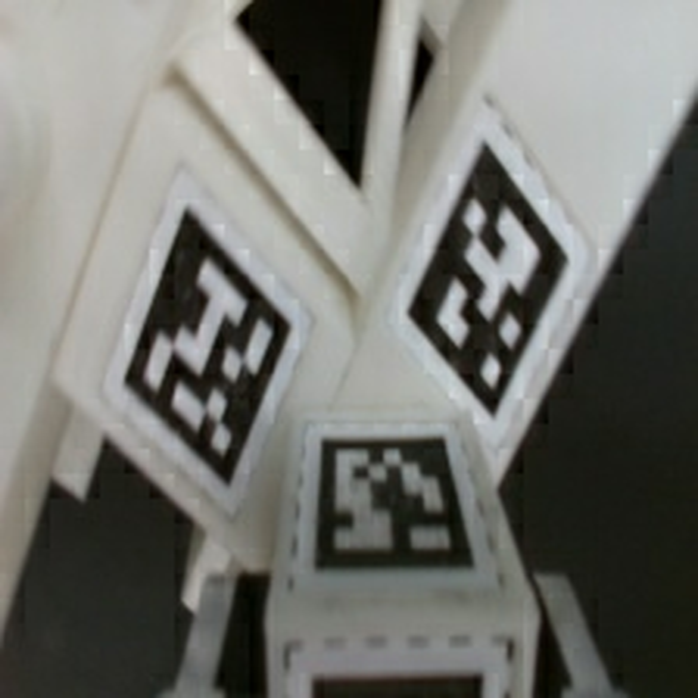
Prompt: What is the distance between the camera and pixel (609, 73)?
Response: The distance between the lens and pixel (609, 73) is 8.0 cm.

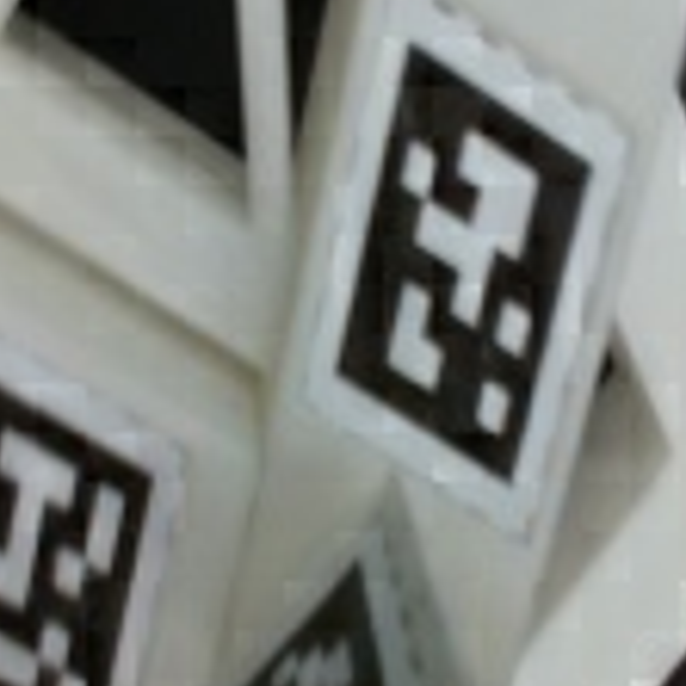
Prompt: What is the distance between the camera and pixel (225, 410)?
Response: The distance between the lens and pixel (225, 410) is 10.3 cm.

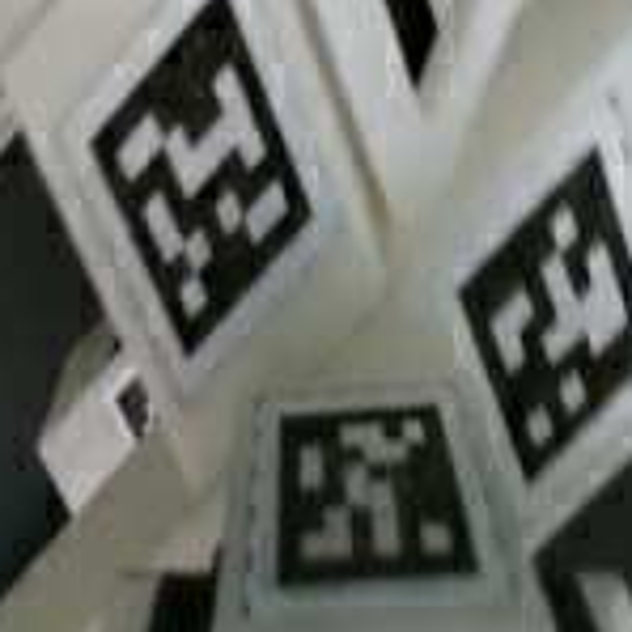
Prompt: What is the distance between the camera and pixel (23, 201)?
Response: The distance between the lens and pixel (23, 201) is 19.0 cm.

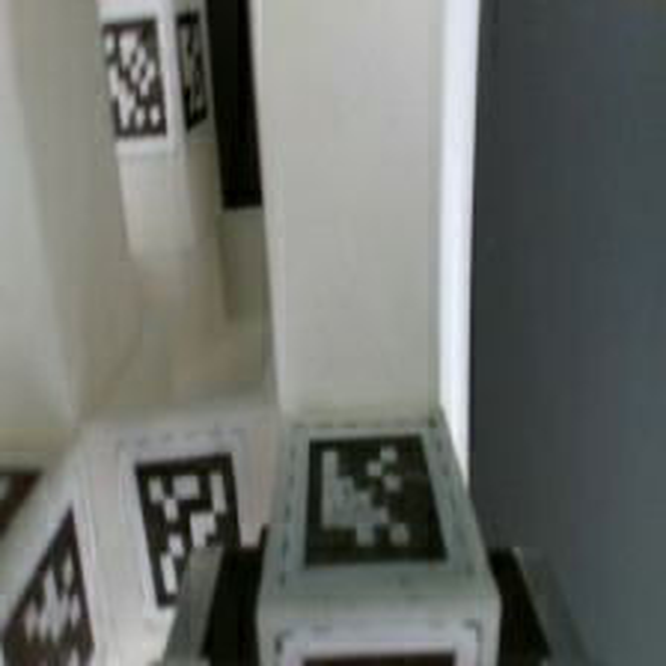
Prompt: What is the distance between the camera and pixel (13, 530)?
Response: The distance between the lens and pixel (13, 530) is 8.1 cm.

